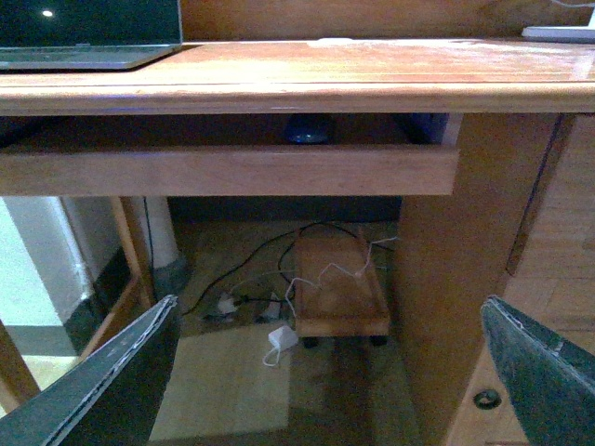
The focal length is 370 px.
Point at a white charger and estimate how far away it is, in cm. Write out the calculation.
Location: (279, 338)
Endpoints: (262, 360), (291, 330)
Apparent size = sqrt((291 - 262)^2 + (360 - 330)^2) = 42 px
Real size: about 11.4 cm
Depth = focal length * real size / apparent size = 370 * 11.4 / 42 = 100.4 cm
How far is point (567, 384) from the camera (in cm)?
7.3
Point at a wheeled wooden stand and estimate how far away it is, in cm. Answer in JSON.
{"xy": [338, 293], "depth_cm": 107.6}
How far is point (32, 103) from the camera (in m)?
0.34
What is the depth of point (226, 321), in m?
1.09
